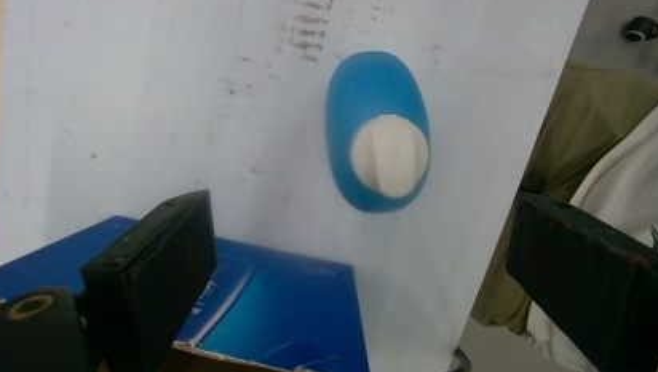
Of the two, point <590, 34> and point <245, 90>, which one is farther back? Point <590, 34>
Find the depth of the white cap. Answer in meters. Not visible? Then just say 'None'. 0.141 metres
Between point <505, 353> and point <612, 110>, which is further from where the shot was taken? Point <505, 353>
